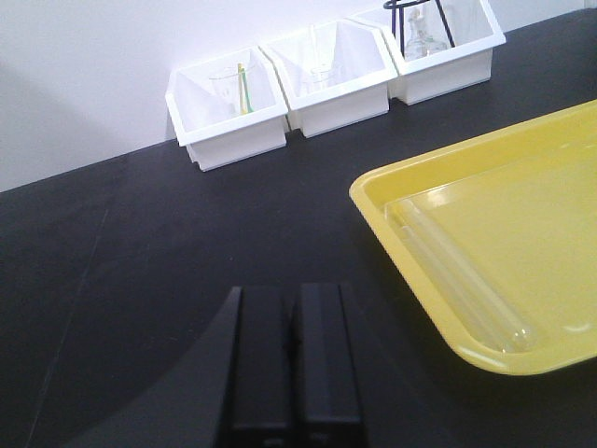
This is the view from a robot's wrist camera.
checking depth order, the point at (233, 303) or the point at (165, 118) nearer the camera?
point at (233, 303)
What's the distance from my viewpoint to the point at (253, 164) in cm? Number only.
64.4
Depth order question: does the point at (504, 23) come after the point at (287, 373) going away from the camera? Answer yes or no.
Yes.
